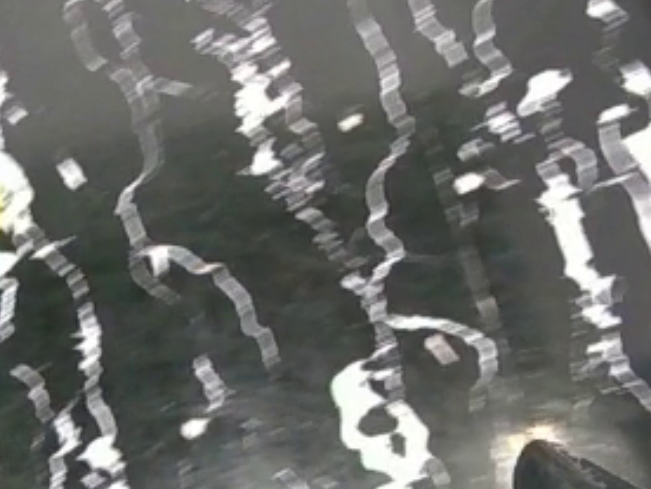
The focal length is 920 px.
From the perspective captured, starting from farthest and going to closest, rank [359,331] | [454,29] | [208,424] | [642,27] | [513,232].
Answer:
1. [642,27]
2. [454,29]
3. [513,232]
4. [359,331]
5. [208,424]

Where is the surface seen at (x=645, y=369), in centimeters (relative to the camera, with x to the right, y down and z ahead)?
(11.7, 4.6, 34.2)

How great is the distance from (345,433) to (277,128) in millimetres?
112

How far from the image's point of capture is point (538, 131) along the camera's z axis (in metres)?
0.365

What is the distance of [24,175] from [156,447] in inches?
3.99

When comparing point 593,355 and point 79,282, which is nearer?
point 79,282

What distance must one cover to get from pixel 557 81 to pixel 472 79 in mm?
36

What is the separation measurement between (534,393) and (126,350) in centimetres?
14.4

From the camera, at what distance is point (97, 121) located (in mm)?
320

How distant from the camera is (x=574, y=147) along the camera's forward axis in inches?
14.42

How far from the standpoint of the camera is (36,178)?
0.308 meters

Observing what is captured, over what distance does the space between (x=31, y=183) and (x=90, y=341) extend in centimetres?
5.8

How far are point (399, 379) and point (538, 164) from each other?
0.103 m

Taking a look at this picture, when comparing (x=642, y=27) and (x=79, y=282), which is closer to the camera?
(x=79, y=282)

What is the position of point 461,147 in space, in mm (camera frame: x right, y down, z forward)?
(50, -35, 354)

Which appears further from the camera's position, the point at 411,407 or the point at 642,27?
the point at 642,27

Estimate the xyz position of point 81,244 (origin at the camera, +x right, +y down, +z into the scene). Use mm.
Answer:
(-81, 0, 304)

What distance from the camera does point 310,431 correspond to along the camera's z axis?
11.89 inches

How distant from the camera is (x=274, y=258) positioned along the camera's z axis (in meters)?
0.320

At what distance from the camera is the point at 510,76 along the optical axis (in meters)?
0.370

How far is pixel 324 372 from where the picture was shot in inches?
12.22

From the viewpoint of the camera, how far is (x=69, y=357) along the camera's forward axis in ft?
0.952

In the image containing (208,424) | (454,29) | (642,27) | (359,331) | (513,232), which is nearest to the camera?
(208,424)
